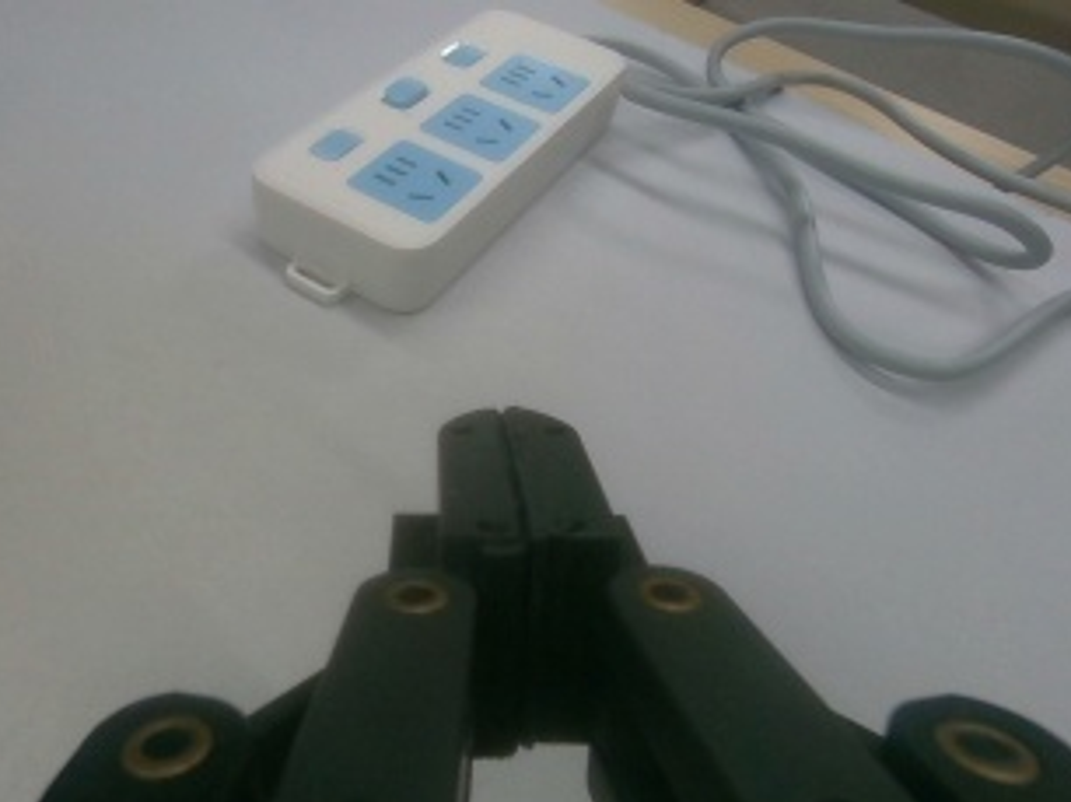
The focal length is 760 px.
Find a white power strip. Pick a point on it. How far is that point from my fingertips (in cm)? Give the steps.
Where the fingertips would meet: pixel (492, 464), depth ≈ 11.2 cm
White power strip: pixel (390, 190), depth ≈ 24.6 cm
Forward = object depth - fingertip depth = 24.6 - 11.2 = 13.4 cm
Right of the fingertips ≈ -2.3 cm
Down from the fingertips ≈ -8.1 cm
Distance = sqrt(forward^2 + right^2 + down^2) = sqrt(13.4^2 + (-2.3)^2 + (-8.1)^2) = 15.8 cm
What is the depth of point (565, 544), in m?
0.08
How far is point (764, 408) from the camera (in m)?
0.24
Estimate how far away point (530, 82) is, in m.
0.30
